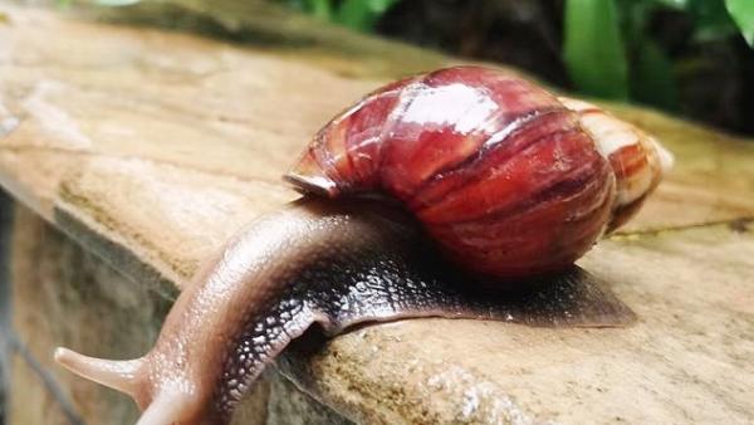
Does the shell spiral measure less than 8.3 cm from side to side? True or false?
True
